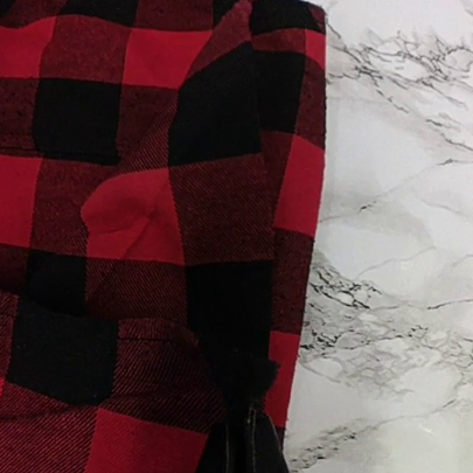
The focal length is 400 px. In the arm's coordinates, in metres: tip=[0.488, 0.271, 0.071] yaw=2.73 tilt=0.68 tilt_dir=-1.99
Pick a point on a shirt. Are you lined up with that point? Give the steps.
Shirt: pixel (91, 133)
Going straight down, the gripper lands at: (228, 439)
Error right in the picture ≈ -0.055 m
Error up in the picture ≈ 0.109 m
Picture right, in the arm's axes = (cos(yaw), sin(yaw)) = (cos(2.73), sin(2.73)) = (-0.916, 0.400)
Picture up, in the arm's axes = (-sin(yaw), cos(yaw)) = (-0.400, -0.916)
Move = error right × picture right + error up × picture up = -0.055 × (-0.916, 0.400) + 0.109 × (-0.400, -0.916) = (0.007, -0.122) m
New position = tip + move = (0.488, 0.271) + (0.007, -0.122) = (0.495, 0.149) m
Length of the move = √(0.007² + (-0.122)²) = 0.122 m
Lined up (within 0.02 m)? 0.122 ≥ 0.02, so no
